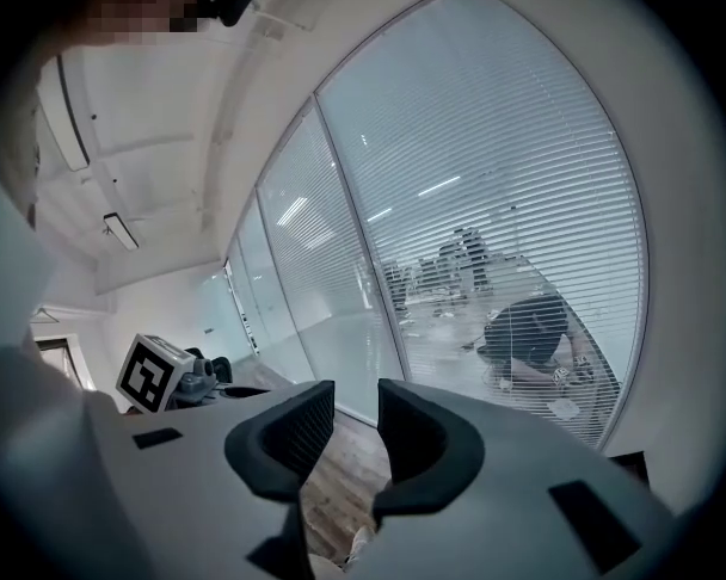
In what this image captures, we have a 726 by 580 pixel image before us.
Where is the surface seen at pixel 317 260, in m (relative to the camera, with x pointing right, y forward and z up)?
(-0.319, 1.221, 0.204)

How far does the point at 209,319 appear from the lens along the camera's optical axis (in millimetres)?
3220

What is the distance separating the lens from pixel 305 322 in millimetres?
1560

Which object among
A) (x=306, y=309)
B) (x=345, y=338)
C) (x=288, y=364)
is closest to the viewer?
(x=345, y=338)

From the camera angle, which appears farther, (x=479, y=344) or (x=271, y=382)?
(x=271, y=382)

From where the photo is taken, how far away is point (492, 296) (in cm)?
61.5

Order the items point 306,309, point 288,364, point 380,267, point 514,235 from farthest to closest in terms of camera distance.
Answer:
1. point 288,364
2. point 306,309
3. point 380,267
4. point 514,235

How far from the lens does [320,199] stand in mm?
1042

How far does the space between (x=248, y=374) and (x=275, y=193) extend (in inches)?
133.82

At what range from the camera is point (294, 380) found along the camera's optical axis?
2.294 metres

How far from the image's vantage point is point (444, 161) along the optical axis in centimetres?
58.6

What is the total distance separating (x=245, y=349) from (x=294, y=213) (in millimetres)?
3810

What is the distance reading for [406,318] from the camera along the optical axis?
35.12 inches

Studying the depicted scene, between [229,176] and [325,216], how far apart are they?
57.20 inches

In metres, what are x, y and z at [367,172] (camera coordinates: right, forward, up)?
(0.023, 0.809, 0.587)

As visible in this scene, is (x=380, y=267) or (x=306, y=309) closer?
(x=380, y=267)

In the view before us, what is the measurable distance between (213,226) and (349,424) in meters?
3.232

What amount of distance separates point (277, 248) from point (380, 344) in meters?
1.253

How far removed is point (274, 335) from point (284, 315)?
68.6cm

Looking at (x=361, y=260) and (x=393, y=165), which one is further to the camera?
(x=361, y=260)

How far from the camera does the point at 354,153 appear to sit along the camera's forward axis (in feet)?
2.678

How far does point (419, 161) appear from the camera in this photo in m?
0.645

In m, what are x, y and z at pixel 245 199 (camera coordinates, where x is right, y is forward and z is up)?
(-1.414, 1.814, 1.096)
